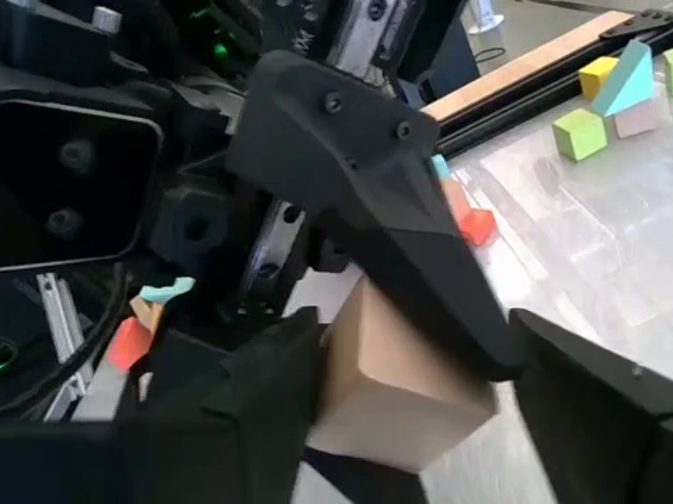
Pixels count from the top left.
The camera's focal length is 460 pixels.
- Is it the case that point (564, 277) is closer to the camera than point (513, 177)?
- Yes.
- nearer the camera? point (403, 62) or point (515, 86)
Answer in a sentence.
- Of point (403, 62) and point (515, 86), nearest the camera position is point (403, 62).
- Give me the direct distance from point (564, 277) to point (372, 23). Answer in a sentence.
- The straight-line distance between point (564, 277) and point (372, 23) is 0.245 metres.
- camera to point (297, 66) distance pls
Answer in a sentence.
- The scene depth at point (297, 66) is 0.099 metres.
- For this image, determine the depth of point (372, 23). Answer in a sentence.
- Point (372, 23) has a depth from the camera of 0.115 metres.
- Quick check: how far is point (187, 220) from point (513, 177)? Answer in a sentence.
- A straight line from point (187, 220) to point (513, 177) would be 0.356 metres long.
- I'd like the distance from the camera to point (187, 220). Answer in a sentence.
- From where the picture was taken, point (187, 220) is about 0.127 metres away.
